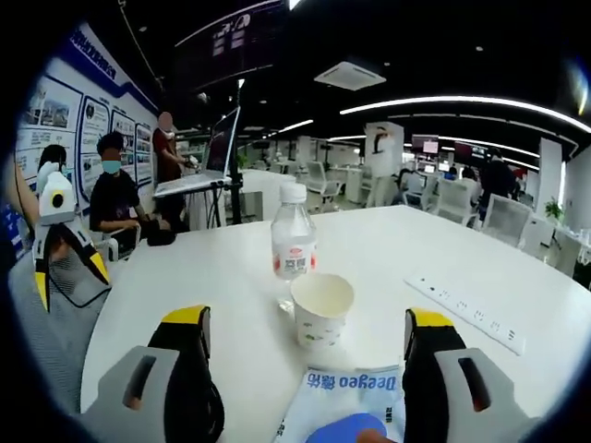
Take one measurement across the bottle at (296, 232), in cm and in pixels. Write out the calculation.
Real span: about 5.3 cm
Edge pixels: (271, 232), (315, 232)
Apparent span = 315 - 271 = 44 px
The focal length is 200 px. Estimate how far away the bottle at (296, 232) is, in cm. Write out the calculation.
Depth = focal length * real span / apparent span = 200 * 5.3 / 44 = 24.1 cm
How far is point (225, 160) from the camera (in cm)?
56.2
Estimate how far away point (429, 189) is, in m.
2.499
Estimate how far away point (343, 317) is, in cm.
16.9
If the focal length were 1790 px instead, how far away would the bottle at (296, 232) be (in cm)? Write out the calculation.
Depth = focal length * real span / apparent span = 1790 * 5.3 / 44 = 215.6 cm
